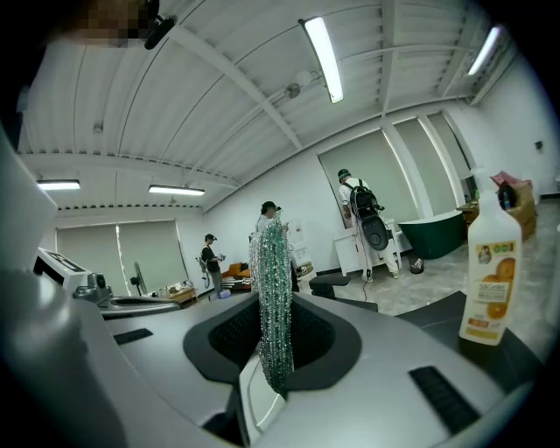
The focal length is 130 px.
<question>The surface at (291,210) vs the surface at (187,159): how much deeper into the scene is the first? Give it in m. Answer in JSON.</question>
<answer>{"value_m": 0.94}</answer>
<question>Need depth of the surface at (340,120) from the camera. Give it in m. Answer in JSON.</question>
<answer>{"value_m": 2.04}</answer>
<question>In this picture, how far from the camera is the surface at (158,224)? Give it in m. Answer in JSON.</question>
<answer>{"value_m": 3.06}</answer>
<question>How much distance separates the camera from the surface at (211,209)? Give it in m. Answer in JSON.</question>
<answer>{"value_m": 4.06}</answer>
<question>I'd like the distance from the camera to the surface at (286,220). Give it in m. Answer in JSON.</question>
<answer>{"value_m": 2.95}</answer>
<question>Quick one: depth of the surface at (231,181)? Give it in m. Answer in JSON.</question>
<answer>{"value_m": 3.16}</answer>
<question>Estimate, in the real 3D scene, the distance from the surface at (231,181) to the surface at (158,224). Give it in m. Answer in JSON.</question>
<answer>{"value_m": 2.49}</answer>
